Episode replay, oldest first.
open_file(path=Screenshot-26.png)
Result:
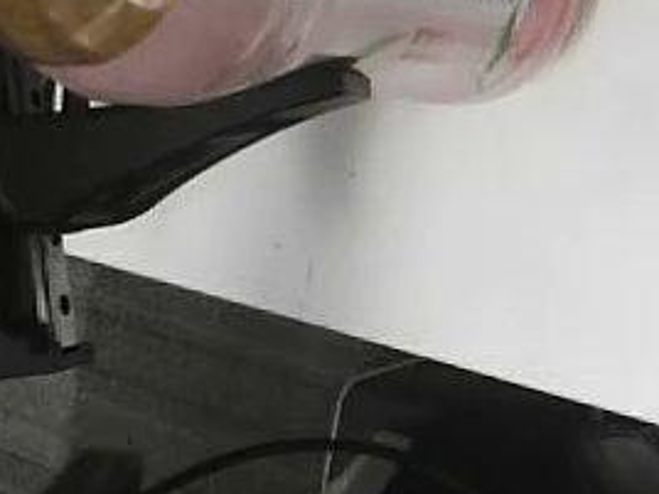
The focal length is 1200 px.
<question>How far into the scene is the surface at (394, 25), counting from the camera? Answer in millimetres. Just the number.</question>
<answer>233</answer>
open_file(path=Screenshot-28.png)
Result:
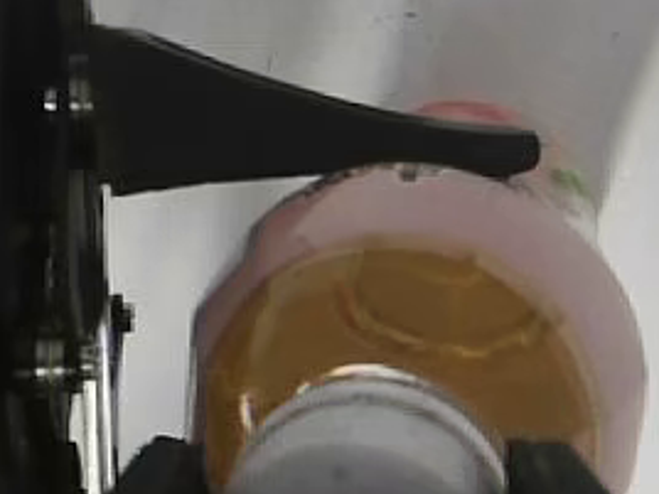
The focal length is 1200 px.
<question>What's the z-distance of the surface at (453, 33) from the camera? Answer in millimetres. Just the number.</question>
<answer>310</answer>
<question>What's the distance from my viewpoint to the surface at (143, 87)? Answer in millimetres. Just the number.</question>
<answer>180</answer>
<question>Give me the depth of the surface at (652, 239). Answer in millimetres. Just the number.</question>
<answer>314</answer>
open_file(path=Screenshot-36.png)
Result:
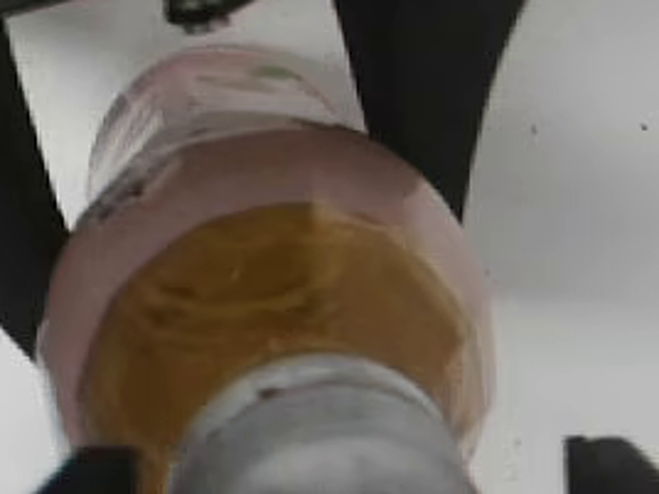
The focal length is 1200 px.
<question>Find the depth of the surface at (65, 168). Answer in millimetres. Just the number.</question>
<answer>309</answer>
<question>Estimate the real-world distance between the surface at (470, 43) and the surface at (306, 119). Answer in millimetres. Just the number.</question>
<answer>28</answer>
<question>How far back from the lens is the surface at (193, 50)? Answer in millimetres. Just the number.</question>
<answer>302</answer>
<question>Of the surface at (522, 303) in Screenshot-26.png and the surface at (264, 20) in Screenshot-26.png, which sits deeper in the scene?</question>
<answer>surface at (522, 303) in Screenshot-26.png</answer>
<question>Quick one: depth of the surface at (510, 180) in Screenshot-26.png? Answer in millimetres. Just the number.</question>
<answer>345</answer>
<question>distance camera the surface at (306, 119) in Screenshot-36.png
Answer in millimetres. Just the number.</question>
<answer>183</answer>
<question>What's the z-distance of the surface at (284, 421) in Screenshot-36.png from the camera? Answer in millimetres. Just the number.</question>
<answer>106</answer>
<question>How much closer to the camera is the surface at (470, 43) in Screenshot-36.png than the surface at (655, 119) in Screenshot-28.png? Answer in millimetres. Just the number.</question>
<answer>134</answer>
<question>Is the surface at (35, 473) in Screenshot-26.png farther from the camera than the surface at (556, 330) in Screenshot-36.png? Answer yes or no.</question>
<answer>Yes.</answer>
